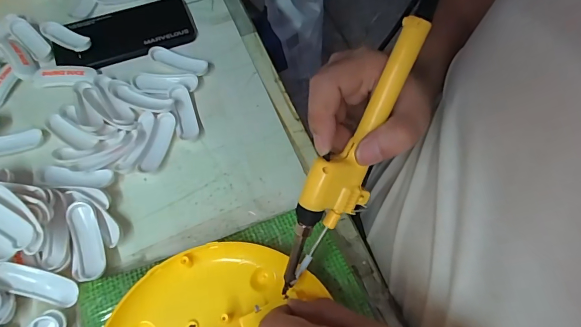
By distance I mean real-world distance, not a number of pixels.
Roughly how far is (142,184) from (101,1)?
0.263 meters

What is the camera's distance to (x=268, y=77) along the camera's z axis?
430 millimetres

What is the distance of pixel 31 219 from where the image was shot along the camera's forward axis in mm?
303

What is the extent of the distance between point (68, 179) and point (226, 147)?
15.4 cm

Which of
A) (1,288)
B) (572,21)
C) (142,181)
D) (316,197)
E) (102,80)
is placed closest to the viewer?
(572,21)

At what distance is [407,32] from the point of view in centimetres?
22.8

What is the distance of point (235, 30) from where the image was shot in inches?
17.85

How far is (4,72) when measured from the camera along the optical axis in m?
0.398

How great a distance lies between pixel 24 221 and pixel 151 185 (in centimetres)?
10.5

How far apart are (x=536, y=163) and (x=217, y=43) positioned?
1.189ft

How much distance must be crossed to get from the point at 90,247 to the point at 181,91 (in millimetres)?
184

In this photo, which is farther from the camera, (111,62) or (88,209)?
(111,62)

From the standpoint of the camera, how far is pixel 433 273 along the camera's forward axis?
0.283 meters

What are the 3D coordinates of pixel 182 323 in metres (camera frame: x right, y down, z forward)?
(-0.085, 0.127, 0.284)

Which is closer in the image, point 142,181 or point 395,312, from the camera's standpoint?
point 395,312

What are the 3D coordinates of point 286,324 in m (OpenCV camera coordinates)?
(-0.003, 0.097, 0.216)

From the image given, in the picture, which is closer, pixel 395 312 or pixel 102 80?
pixel 395 312

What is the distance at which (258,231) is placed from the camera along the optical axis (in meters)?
0.328

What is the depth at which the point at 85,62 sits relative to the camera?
0.411 meters

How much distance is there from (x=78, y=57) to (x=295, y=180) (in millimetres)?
286

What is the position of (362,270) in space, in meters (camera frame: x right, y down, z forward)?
(0.066, 0.099, 0.331)

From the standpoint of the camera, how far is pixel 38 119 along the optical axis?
38.7 cm

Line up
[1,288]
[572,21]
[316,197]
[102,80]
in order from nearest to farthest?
[572,21], [316,197], [1,288], [102,80]
